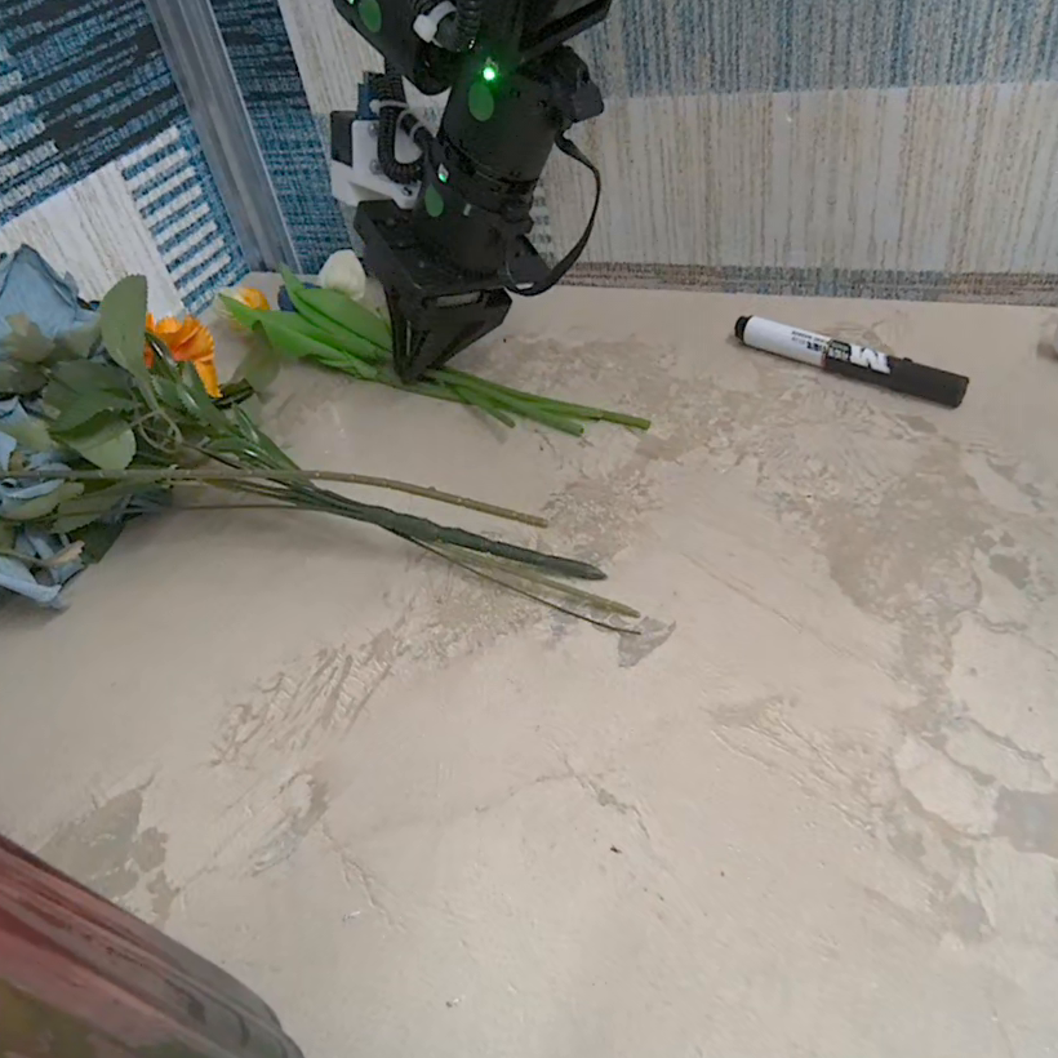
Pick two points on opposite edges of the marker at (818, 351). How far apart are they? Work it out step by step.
True span ≈ 14.2 cm
Edge pixels: (736, 328), (966, 393)
Span in pixels = √((966 - 736)² + (393 - 328)²) = 239 px
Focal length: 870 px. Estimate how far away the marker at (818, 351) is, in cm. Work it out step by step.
Distance from the camera = focal length · true span / span in pixels = 870 · 14.2 / 239 = 51.7 cm
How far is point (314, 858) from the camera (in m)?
0.34
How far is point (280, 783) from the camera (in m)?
0.37
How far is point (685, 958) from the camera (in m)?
0.29
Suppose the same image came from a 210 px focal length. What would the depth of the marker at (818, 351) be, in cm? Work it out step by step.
Distance from the camera = focal length · true span / span in pixels = 210 · 14.2 / 239 = 12.5 cm
